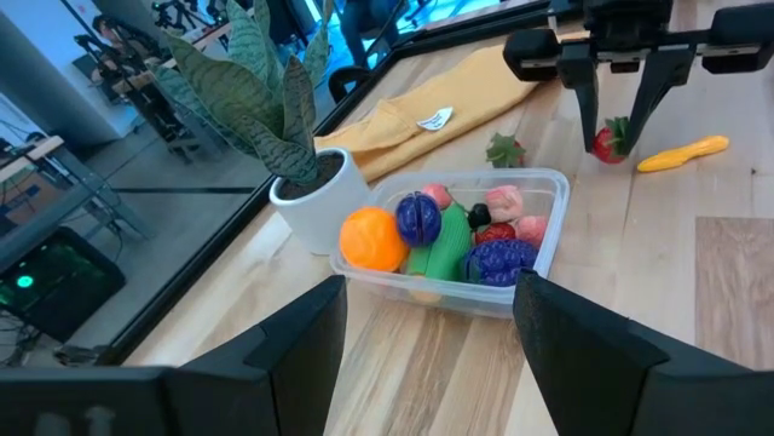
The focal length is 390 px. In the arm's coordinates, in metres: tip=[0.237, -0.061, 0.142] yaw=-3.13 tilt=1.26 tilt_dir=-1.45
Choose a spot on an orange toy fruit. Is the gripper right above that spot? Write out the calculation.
Orange toy fruit: pixel (375, 248)
Spot straight below the gripper: below the image
Error right in the image ≈ -0.059 m
Error up in the image ≈ 0.145 m
Image right, in the arm's axes = (cos(yaw), sin(yaw)) = (cos(-3.13), sin(-3.13)) = (-1.000, -0.012)
Image up, in the arm's axes = (-sin(yaw), cos(yaw)) = (0.012, -1.000)
Move = error right * image right + error up * image up = -0.059 * (-1.000, -0.012) + 0.145 * (0.012, -1.000) = (0.061, -0.144) m
Target = tip + move = (0.237, -0.061) + (0.061, -0.144) = (0.298, -0.205) m
Length of the move = sqrt(0.061^2 + (-0.144)^2) = 0.156 m
Lined up (within 0.02 m)? 0.156 >= 0.02, so no
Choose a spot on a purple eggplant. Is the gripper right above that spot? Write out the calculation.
Purple eggplant: pixel (417, 213)
Spot straight below the gripper: below the image
Error right in the image ≈ -0.020 m
Error up in the image ≈ 0.148 m
Image right, in the arm's axes = (cos(yaw), sin(yaw)) = (cos(-3.13), sin(-3.13)) = (-1.000, -0.012)
Image up, in the arm's axes = (-sin(yaw), cos(yaw)) = (0.012, -1.000)
Move = error right * image right + error up * image up = -0.020 * (-1.000, -0.012) + 0.148 * (0.012, -1.000) = (0.022, -0.148) m
Target = tip + move = (0.237, -0.061) + (0.022, -0.148) = (0.259, -0.209) m
Length of the move = sqrt(0.022^2 + (-0.148)^2) = 0.150 m
Lined up (within 0.02 m)? 0.150 >= 0.02, so no
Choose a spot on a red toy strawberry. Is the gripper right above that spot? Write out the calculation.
Red toy strawberry: pixel (611, 150)
Spot straight below the gripper: below the image
Error right in the image ≈ 0.137 m
Error up in the image ≈ 0.211 m
Image right, in the arm's axes = (cos(yaw), sin(yaw)) = (cos(-3.13), sin(-3.13)) = (-1.000, -0.012)
Image up, in the arm's axes = (-sin(yaw), cos(yaw)) = (0.012, -1.000)
Move = error right * image right + error up * image up = 0.137 * (-1.000, -0.012) + 0.211 * (0.012, -1.000) = (-0.134, -0.213) m
Target = tip + move = (0.237, -0.061) + (-0.134, -0.213) = (0.103, -0.274) m
Length of the move = sqrt((-0.134)^2 + (-0.213)^2) = 0.252 m
Lined up (within 0.02 m)? 0.252 >= 0.02, so no
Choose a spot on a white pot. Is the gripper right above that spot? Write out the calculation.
White pot: pixel (316, 213)
Spot straight below the gripper: below the image
Error right in the image ≈ -0.127 m
Error up in the image ≈ 0.228 m
Image right, in the arm's axes = (cos(yaw), sin(yaw)) = (cos(-3.13), sin(-3.13)) = (-1.000, -0.012)
Image up, in the arm's axes = (-sin(yaw), cos(yaw)) = (0.012, -1.000)
Move = error right * image right + error up * image up = -0.127 * (-1.000, -0.012) + 0.228 * (0.012, -1.000) = (0.130, -0.226) m
Target = tip + move = (0.237, -0.061) + (0.130, -0.226) = (0.367, -0.287) m
Length of the move = sqrt(0.130^2 + (-0.226)^2) = 0.261 m
Lined up (within 0.02 m)? 0.261 >= 0.02, so no
